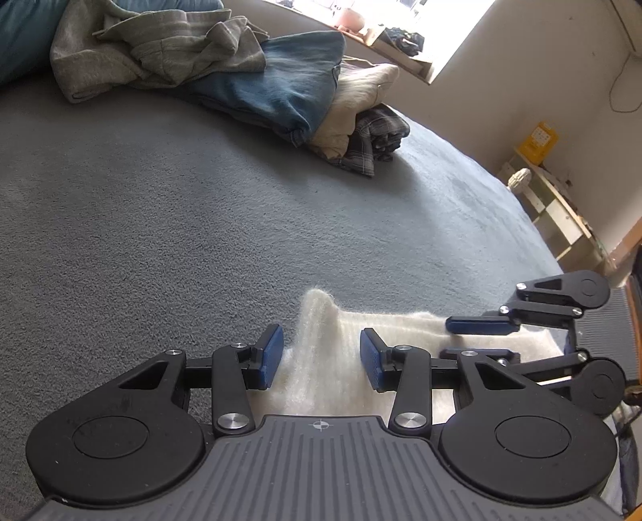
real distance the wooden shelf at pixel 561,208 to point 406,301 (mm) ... 1627
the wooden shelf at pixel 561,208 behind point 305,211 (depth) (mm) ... 978
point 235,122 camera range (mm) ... 317
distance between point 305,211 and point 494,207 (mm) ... 622
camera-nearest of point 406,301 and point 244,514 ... point 244,514
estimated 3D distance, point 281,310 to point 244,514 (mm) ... 153
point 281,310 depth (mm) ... 188
